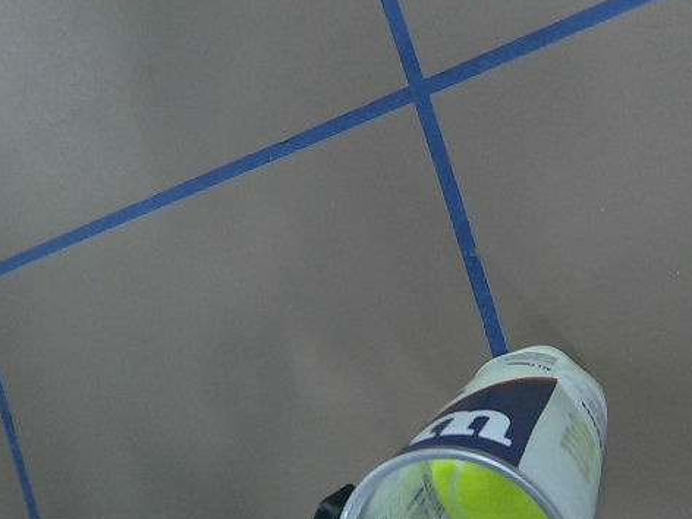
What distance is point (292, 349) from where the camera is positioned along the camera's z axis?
454mm

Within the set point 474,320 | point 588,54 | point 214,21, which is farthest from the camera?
point 214,21

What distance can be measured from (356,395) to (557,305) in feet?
0.460

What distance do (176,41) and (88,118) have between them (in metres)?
0.093

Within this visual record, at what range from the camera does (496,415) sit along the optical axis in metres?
0.236

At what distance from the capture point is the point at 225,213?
469 millimetres

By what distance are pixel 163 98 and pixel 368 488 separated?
1.148ft

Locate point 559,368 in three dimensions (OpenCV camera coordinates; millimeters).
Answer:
(104, 53, 324)

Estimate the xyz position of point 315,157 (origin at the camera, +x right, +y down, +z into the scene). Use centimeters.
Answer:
(-1.9, -6.6, 44.0)

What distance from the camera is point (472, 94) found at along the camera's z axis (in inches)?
15.67

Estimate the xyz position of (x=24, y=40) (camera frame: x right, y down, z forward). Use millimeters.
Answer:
(-246, -168, 530)

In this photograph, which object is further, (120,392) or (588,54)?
(120,392)

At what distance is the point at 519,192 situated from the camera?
39.0 cm

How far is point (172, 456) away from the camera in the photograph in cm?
49.7

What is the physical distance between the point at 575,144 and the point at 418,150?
92 mm

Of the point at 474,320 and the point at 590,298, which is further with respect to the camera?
the point at 474,320

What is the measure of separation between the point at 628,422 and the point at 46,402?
0.430 meters

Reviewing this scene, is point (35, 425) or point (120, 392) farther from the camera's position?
point (35, 425)

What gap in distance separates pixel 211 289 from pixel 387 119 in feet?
0.560

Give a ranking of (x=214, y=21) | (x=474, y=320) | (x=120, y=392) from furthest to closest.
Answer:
(x=120, y=392), (x=214, y=21), (x=474, y=320)

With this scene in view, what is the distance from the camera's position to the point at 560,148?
1.246 feet

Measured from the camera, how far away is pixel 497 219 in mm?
396

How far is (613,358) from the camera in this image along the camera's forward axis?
37.4cm
